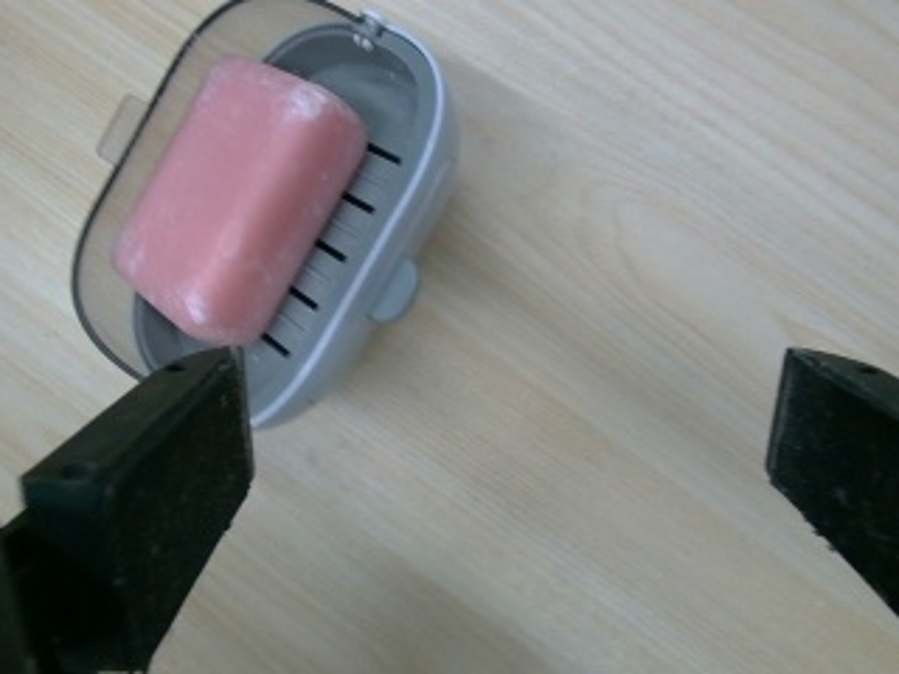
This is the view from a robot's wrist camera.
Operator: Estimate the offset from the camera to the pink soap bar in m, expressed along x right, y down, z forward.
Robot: (-0.061, -0.040, 0.172)
